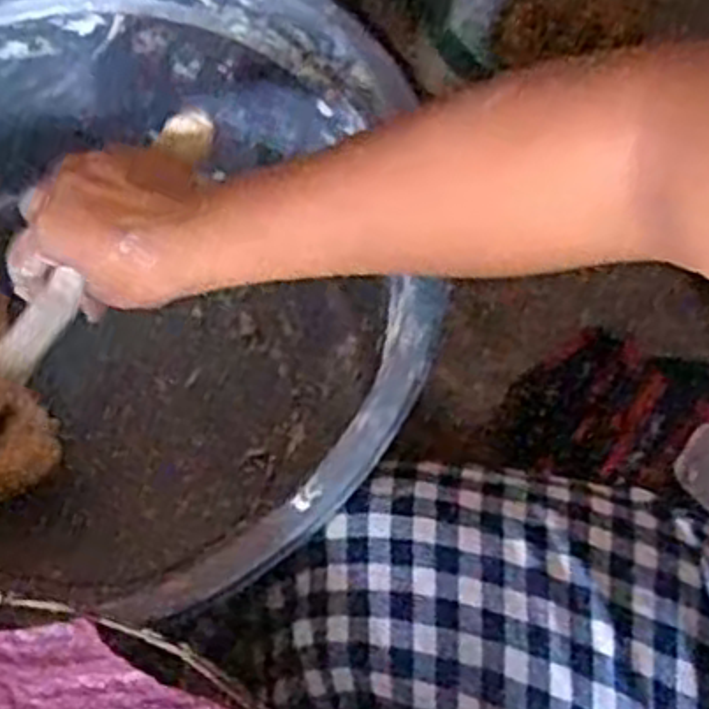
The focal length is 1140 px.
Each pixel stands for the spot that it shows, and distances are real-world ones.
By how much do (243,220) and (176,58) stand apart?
0.245 metres

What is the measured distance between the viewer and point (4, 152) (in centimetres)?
75.2

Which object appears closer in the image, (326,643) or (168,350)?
(326,643)

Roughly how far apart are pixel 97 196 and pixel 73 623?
20.2 cm

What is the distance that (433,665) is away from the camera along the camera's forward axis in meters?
0.459

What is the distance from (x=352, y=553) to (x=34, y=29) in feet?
1.303

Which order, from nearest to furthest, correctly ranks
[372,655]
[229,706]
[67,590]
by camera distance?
[229,706]
[372,655]
[67,590]

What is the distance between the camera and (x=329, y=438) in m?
0.719

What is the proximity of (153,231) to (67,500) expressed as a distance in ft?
0.753

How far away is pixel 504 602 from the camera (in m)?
0.467

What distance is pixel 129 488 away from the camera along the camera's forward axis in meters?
0.692

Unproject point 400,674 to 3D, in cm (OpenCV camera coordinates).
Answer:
(1.9, 13.3, 46.2)

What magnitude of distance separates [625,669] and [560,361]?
0.967 feet

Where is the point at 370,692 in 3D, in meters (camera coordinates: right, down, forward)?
(0.007, 0.142, 0.467)

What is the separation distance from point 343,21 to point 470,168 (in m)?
0.205

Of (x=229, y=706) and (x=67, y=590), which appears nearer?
(x=229, y=706)

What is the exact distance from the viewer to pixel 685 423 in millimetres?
675

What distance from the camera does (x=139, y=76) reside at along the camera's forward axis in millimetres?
725

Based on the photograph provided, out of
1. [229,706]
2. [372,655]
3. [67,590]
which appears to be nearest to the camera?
[229,706]

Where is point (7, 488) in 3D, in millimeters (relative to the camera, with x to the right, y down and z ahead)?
(-204, 79, 657)

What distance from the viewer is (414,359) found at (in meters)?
0.525

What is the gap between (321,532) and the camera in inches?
19.47

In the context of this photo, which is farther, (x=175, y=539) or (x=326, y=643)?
(x=175, y=539)
